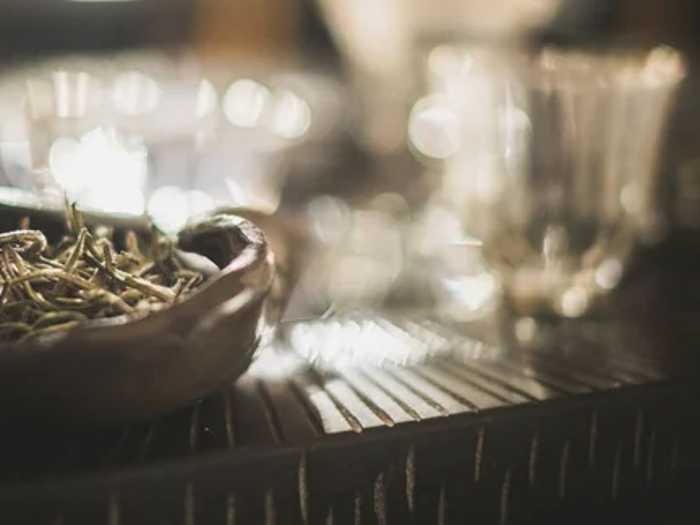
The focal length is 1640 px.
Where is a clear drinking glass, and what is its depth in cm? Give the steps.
Pixel: (551, 164)
Edges: (551, 51), (551, 313)
Size in the image = 313 - 51 = 262 px
Physical size ~ 8.0 cm
Distance from the camera = focal length * physical size / size in the image = 1640 * 8.0 / 262 = 50.1 cm
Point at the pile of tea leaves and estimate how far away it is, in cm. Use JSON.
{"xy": [55, 284], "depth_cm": 40.0}
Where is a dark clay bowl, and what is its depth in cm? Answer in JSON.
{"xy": [68, 358], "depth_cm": 37.0}
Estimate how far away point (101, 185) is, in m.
0.591
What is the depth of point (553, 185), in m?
0.498
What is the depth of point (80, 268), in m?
0.406
